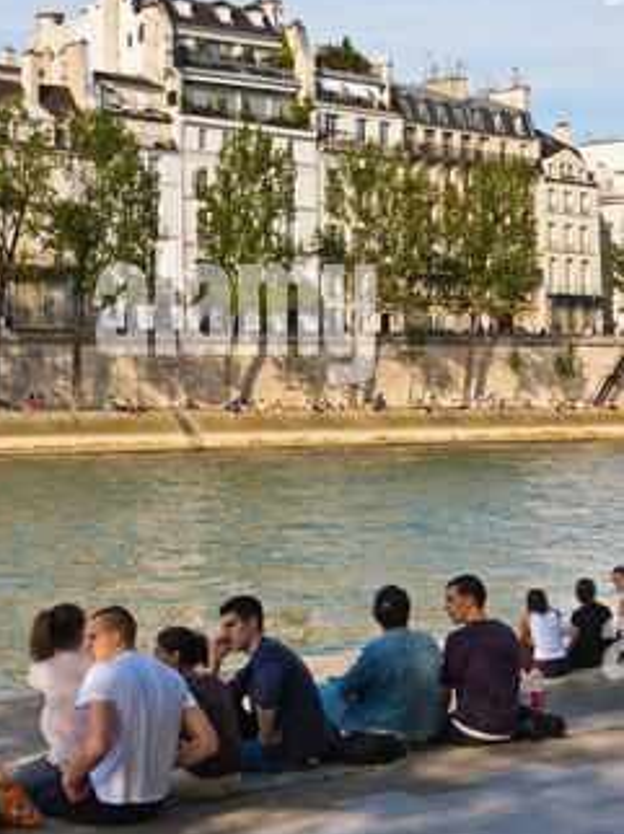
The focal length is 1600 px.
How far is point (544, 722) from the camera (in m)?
10.219
